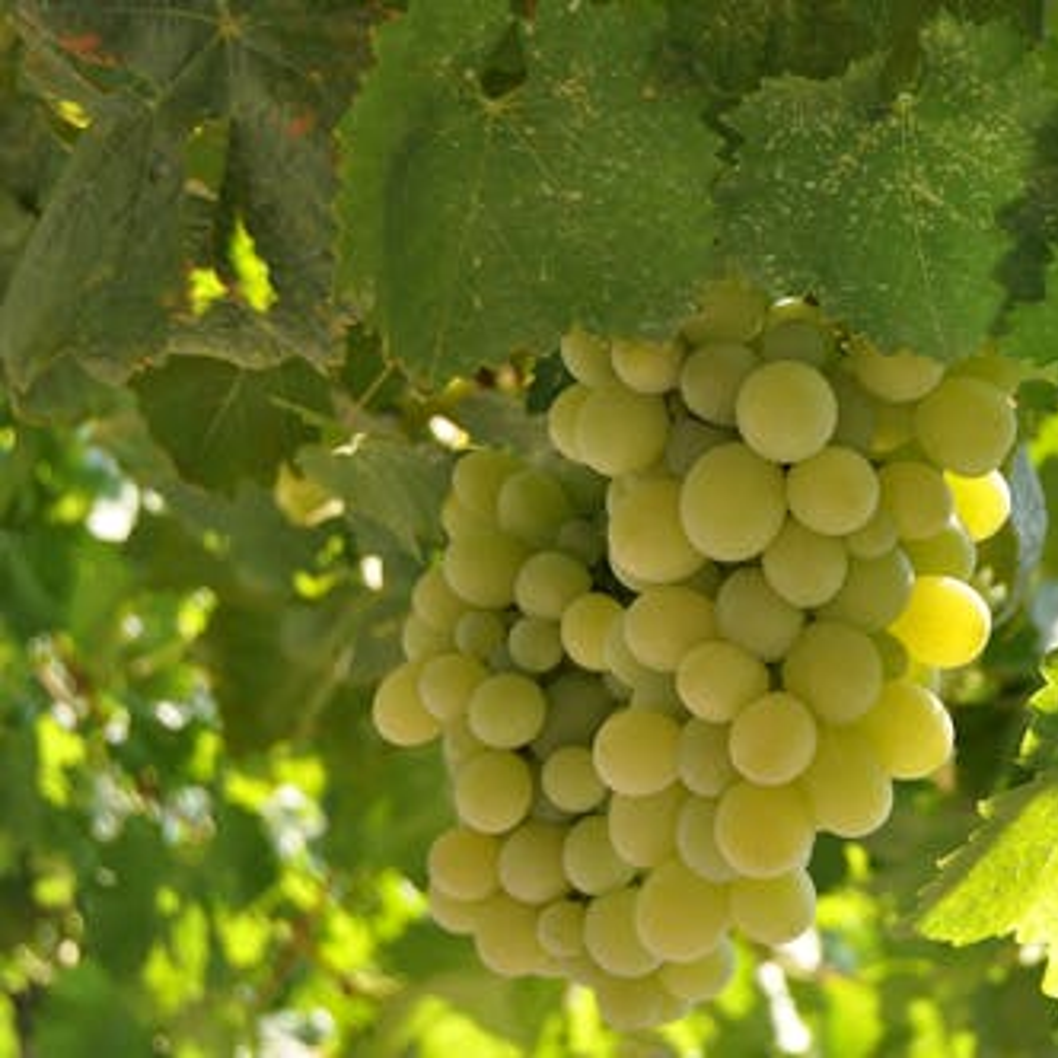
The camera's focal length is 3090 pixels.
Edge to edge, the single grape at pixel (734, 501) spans 2cm.
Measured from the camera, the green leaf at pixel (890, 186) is 58cm away.
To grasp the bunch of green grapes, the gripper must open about 11cm.
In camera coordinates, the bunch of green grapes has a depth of 59cm.
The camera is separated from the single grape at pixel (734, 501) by 58cm.
